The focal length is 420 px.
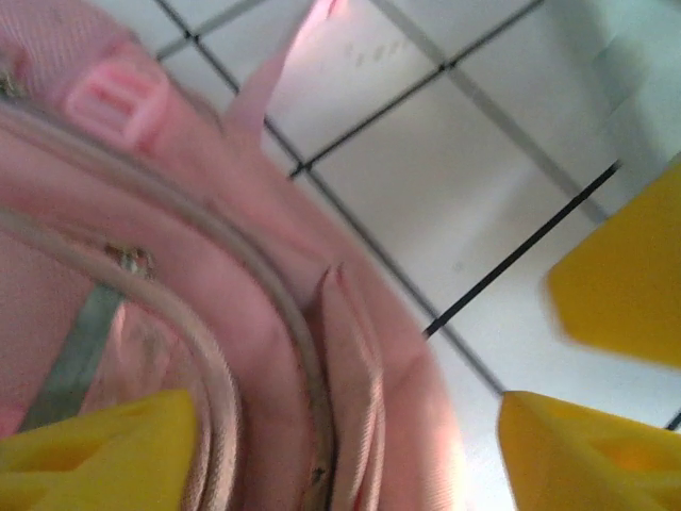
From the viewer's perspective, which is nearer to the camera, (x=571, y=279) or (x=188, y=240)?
(x=571, y=279)

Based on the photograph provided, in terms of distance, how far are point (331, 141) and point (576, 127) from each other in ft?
0.433

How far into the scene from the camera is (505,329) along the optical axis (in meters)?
0.194

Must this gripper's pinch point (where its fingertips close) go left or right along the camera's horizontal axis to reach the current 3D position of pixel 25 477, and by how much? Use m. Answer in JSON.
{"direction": "left", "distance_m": 0.046}

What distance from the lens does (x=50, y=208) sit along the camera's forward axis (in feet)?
0.446

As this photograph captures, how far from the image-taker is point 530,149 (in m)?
0.219

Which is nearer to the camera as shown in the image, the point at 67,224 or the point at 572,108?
the point at 67,224

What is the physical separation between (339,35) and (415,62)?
1.75 inches

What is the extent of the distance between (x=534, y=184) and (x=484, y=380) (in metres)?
0.102

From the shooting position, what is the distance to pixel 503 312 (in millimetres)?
196

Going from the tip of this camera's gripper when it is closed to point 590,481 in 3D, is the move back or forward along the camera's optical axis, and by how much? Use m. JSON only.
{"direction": "back", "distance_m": 0.032}

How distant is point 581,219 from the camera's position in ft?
0.690

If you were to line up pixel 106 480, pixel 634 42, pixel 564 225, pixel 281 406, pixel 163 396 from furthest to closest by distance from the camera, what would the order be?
pixel 634 42, pixel 564 225, pixel 281 406, pixel 163 396, pixel 106 480

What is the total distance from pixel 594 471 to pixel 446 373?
0.128m

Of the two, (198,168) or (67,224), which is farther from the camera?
(198,168)

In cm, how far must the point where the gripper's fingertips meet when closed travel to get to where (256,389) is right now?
4.3

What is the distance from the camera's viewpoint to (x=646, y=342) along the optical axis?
0.222 ft

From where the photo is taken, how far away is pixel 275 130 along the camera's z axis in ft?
0.706

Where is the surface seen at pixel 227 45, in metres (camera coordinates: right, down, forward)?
(-0.061, -0.116, 0.227)

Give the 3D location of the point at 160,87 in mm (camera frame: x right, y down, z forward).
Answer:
(-68, -65, 160)

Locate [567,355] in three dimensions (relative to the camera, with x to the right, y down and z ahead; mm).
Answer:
(105, 45, 192)

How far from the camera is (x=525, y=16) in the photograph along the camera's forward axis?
24.2 cm

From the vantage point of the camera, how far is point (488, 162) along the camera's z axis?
0.216 meters

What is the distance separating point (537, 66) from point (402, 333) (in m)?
0.181

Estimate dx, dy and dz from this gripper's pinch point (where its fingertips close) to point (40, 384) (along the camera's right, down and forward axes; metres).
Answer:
(-0.080, -0.001, 0.016)

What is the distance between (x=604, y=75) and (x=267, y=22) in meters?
0.191

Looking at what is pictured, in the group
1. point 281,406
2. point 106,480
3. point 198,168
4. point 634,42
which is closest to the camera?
point 106,480
